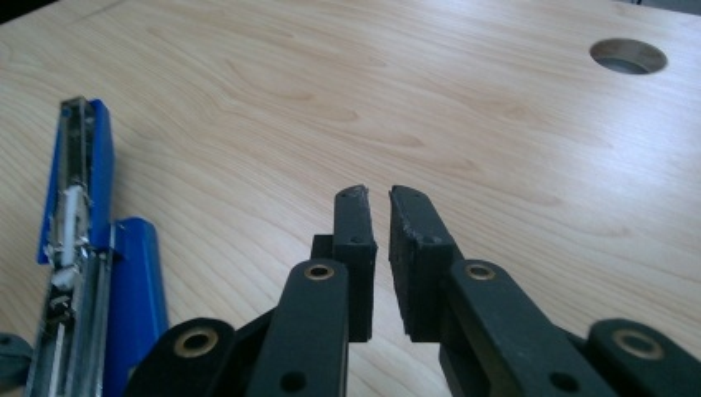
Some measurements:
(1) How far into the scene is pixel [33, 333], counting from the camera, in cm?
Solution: 17.1 centimeters or so.
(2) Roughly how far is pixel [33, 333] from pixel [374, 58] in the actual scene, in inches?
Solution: Estimated: 10.8 inches.
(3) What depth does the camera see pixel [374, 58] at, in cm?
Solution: The depth is 29.1 centimeters.
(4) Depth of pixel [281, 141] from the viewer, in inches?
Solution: The depth is 9.4 inches.
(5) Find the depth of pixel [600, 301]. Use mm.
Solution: Roughly 158 millimeters from the viewpoint.
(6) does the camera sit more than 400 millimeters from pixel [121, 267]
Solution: No.
